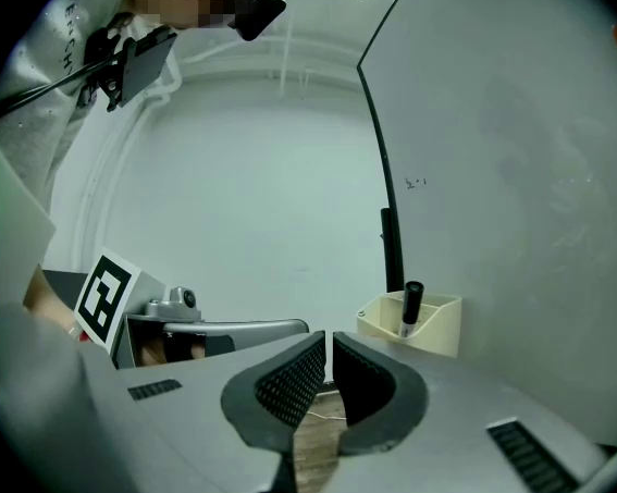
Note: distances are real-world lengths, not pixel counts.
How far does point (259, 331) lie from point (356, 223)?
1515 mm

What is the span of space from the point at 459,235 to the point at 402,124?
25.1 centimetres

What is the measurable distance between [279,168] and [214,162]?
63.2 cm

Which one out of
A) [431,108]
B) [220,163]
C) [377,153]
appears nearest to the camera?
[431,108]

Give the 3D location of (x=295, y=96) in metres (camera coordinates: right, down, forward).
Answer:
(-0.204, -1.875, 1.641)

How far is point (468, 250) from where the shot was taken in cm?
15.3

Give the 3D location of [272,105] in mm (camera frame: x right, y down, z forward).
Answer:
(-454, -1652, 1573)

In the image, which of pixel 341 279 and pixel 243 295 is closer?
pixel 243 295

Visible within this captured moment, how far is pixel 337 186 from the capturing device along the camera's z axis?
1539 mm

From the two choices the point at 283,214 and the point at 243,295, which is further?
the point at 283,214

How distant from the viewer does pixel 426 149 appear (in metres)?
0.21

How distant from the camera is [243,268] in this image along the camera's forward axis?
4.303ft

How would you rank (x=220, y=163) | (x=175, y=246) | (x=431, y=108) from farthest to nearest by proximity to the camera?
(x=220, y=163) > (x=175, y=246) > (x=431, y=108)

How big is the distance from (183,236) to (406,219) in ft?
5.31

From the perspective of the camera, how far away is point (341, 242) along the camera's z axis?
146.4cm

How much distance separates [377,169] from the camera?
5.398 ft

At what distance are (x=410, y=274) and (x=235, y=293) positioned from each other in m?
1.32

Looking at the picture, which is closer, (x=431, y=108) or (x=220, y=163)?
(x=431, y=108)

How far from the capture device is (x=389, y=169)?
1.010 feet

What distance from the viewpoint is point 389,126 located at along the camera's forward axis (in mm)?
295

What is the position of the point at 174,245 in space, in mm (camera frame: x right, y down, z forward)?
(-1175, -9, 1249)

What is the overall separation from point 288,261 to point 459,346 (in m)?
1.28

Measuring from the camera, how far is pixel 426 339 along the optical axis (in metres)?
0.13
